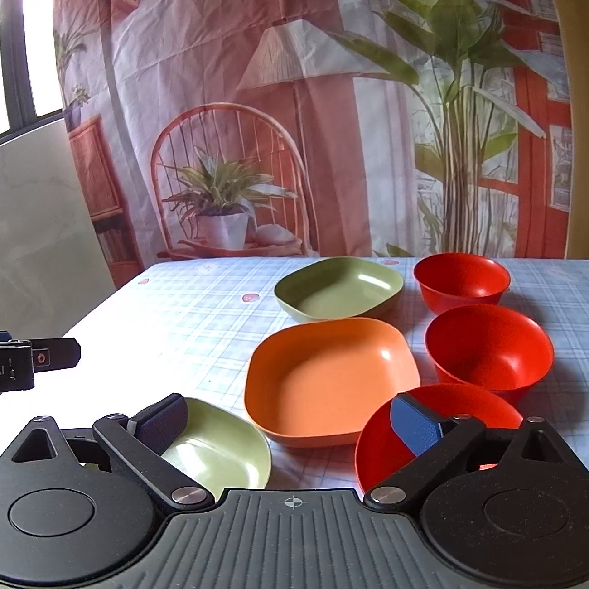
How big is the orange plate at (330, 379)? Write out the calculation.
Real span ≈ 15.0 cm
Opposite edges: (243, 394), (418, 371)
Span in pixels = √((418 − 243)² + (394 − 371)²) = 177 px
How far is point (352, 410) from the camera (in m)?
0.287
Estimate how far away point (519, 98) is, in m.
0.381
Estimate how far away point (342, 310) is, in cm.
43.0
